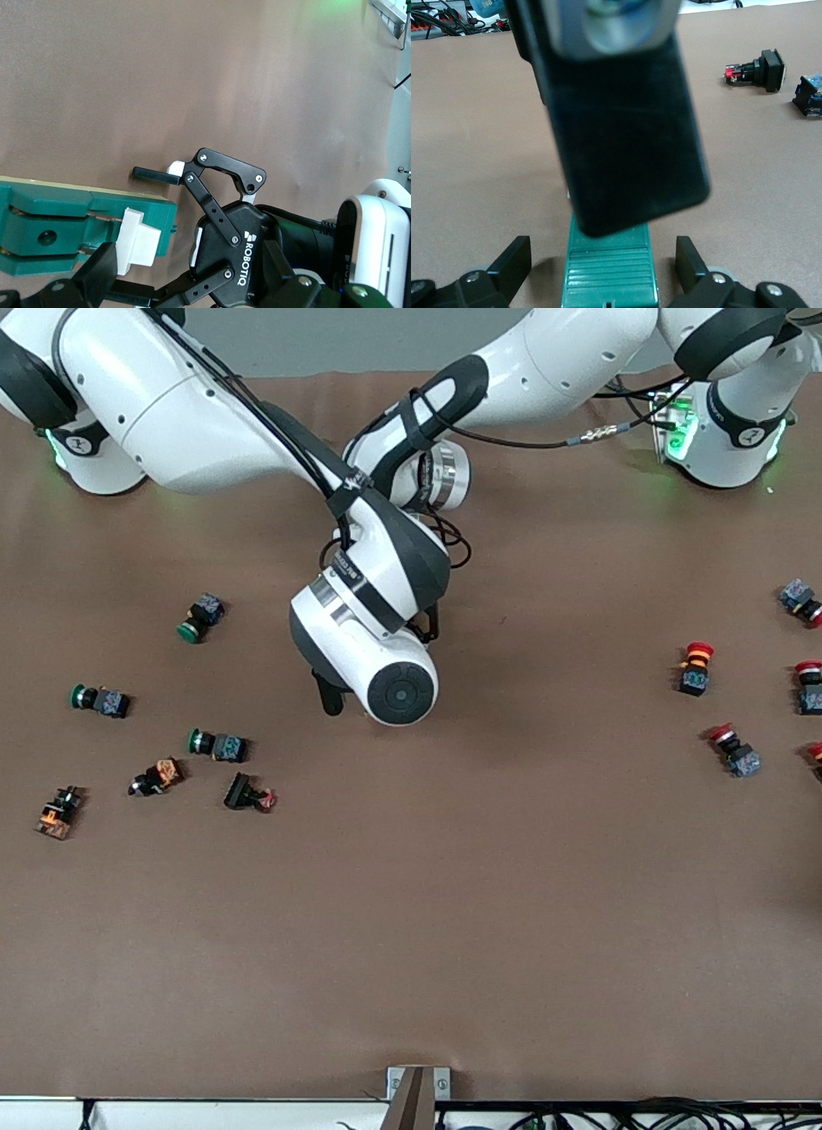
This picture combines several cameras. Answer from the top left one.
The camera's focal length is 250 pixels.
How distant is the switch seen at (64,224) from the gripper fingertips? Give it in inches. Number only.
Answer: 3.0
